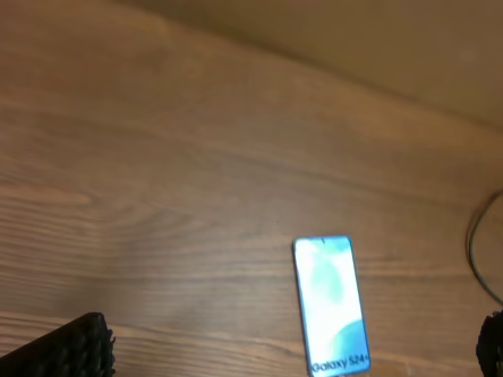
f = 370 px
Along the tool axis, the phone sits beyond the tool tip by 9.8 inches.
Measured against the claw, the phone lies right.
